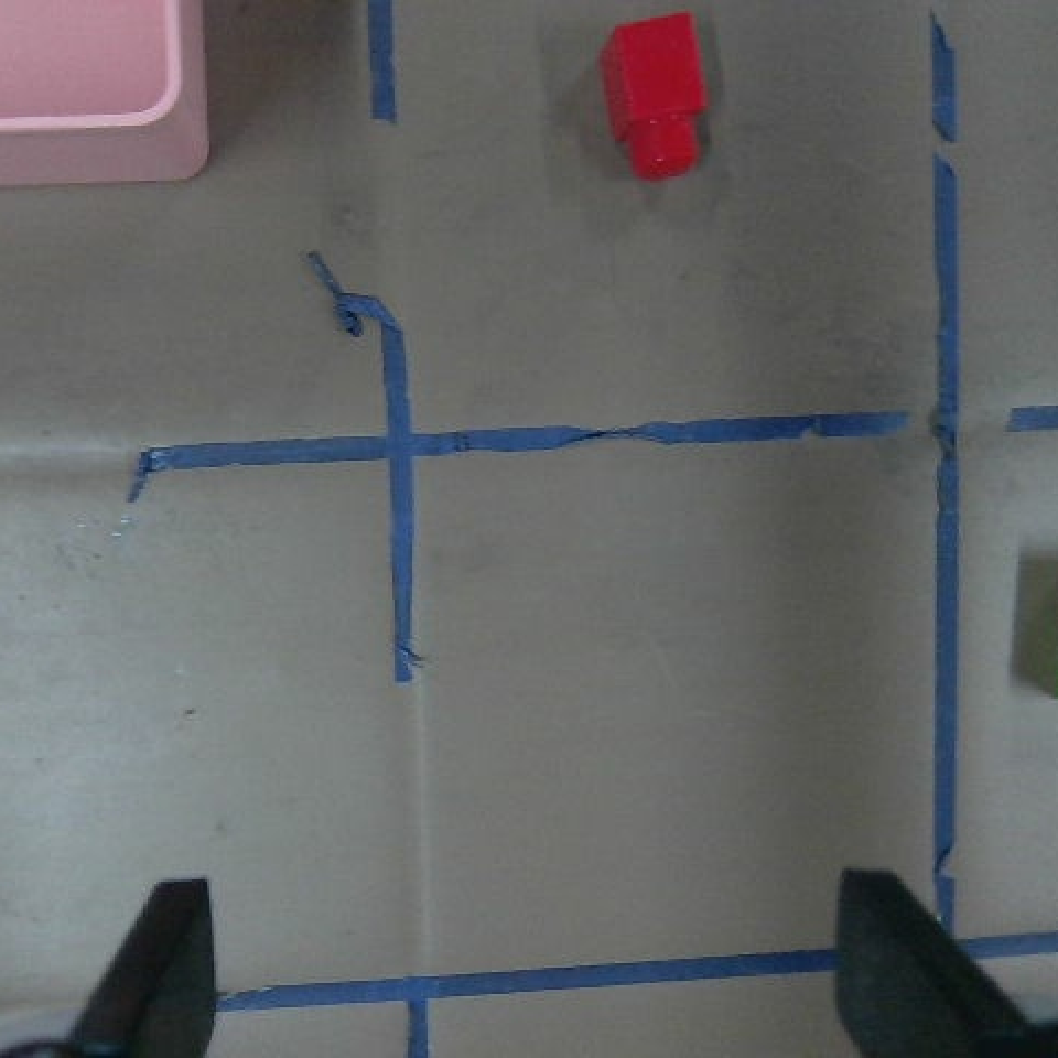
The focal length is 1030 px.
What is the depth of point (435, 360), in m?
0.43
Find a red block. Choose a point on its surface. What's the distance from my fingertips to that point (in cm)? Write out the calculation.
Where the fingertips would meet: at (518, 898), depth ≈ 16.0 cm
Red block: at (651, 67), depth ≈ 39.7 cm
Ahead = object depth - fingertip depth = 39.7 - 16.0 = 23.7 cm
Right of the fingertips ≈ 6.9 cm
Down from the fingertips ≈ -23.7 cm
Straight-line distance = sqrt(ahead^2 + right^2 + down^2) = sqrt(23.7^2 + 6.9^2 + (-23.7)^2) = 34.2 cm
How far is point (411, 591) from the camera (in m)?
0.44
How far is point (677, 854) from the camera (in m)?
0.46
